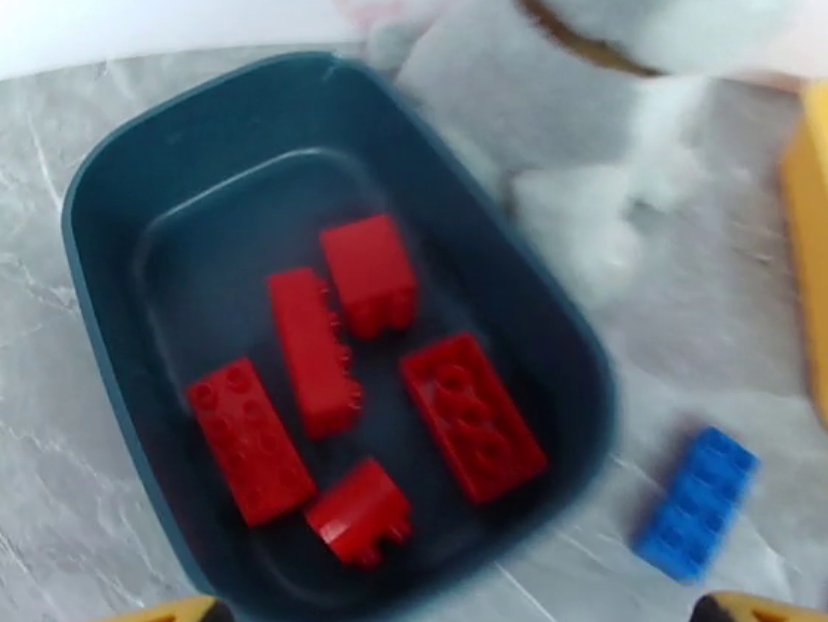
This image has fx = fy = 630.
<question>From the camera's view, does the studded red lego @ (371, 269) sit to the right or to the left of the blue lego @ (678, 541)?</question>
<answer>left</answer>
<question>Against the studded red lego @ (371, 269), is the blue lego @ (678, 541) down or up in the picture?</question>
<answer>down</answer>
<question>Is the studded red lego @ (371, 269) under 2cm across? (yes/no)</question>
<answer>no</answer>
